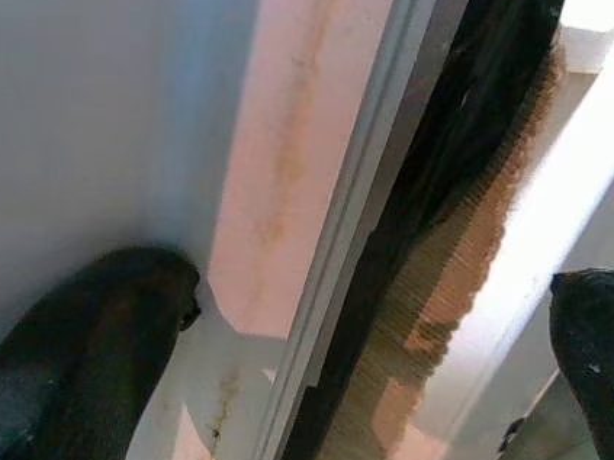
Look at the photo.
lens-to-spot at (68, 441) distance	7 cm
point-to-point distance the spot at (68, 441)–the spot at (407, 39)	6 cm
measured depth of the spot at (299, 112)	8 cm
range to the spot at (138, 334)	8 cm
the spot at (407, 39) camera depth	8 cm
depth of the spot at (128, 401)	8 cm
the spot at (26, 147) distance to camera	7 cm
